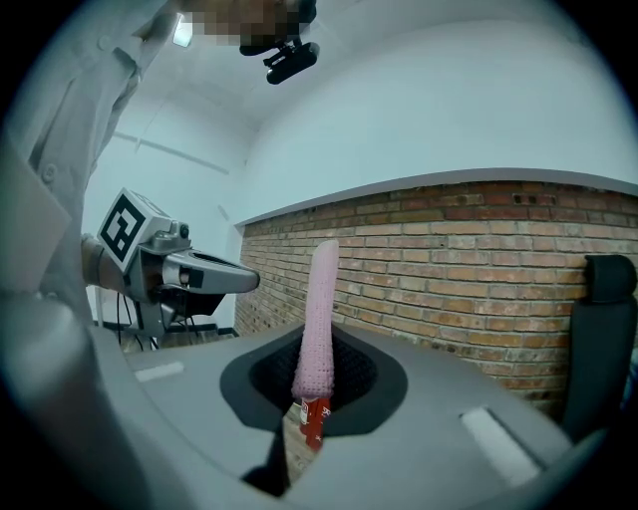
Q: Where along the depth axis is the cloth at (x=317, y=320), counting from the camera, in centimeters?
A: 8.9 cm
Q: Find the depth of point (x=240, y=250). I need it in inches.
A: 72.4 in
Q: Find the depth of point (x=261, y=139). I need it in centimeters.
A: 172.1 cm
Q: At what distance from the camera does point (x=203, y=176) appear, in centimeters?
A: 151.8 cm
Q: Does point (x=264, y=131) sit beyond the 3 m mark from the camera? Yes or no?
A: no
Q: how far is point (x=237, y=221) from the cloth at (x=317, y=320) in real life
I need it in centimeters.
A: 187.6 cm
